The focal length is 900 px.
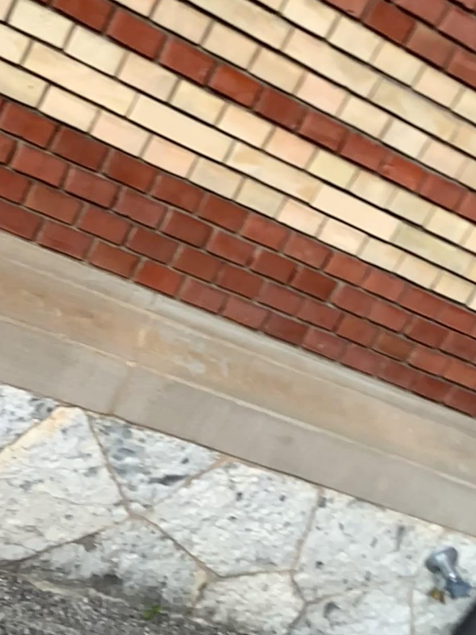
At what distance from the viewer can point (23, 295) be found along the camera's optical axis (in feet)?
6.73

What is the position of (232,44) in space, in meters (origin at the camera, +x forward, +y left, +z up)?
(1.94, 0.01, 0.60)

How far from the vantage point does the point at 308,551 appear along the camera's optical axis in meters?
2.59

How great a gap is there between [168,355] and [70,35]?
80 cm

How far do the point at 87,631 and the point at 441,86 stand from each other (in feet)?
5.27

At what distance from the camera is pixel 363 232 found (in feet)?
7.41

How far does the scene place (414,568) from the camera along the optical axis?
2.72 metres

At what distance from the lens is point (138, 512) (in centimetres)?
238

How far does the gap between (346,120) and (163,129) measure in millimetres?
440

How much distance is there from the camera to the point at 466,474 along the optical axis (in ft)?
8.58

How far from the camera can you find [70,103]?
1919 millimetres

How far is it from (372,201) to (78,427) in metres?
0.91

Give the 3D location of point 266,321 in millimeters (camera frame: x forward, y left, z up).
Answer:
(2313, -72, -9)

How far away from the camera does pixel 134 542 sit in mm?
2421

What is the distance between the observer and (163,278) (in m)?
2.18

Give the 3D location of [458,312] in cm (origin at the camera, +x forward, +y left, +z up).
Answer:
(245, -60, 1)

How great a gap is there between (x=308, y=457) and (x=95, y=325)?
2.30 ft
